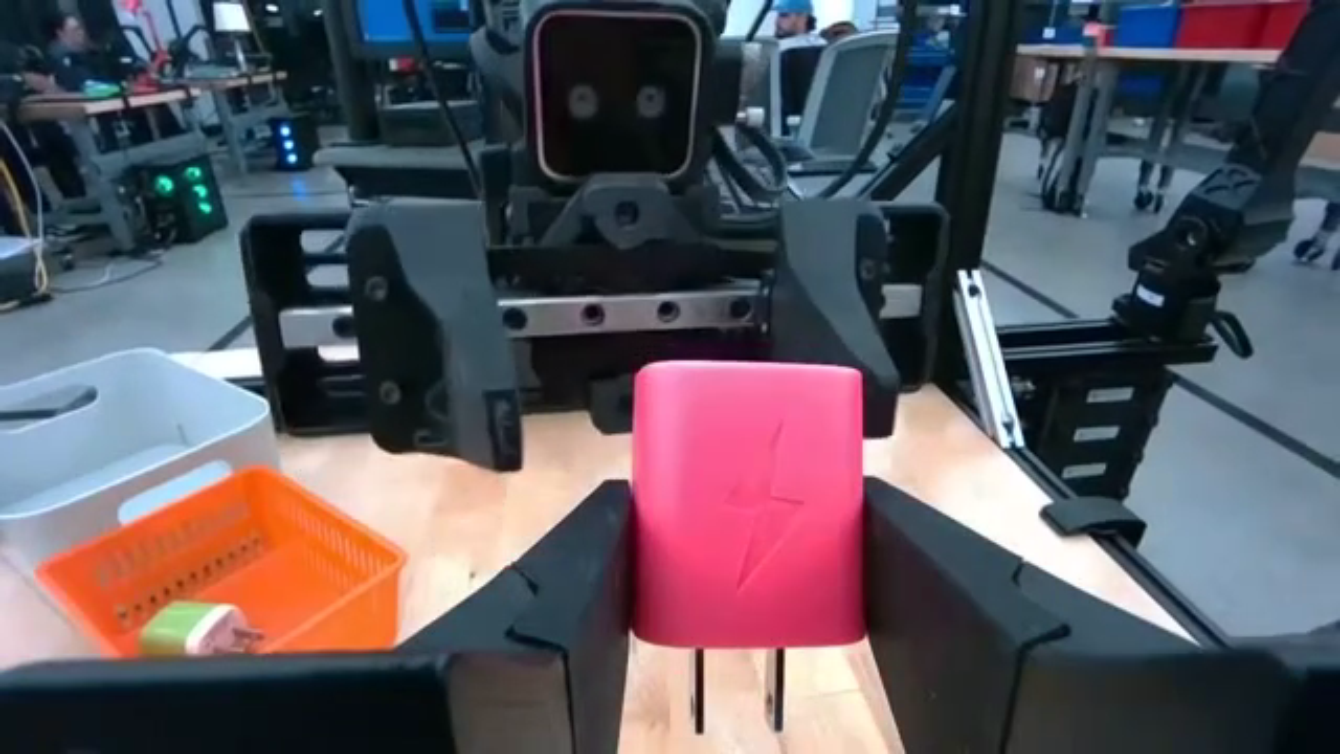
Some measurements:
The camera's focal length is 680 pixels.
Q: What's the minimum gripper opening that fits around the red charger block at pixel (746, 428) in millimeters? Roughly is fine.
A: 31
Q: the depth at the red charger block at pixel (746, 428) in millimeters? Roughly is fine.
A: 95
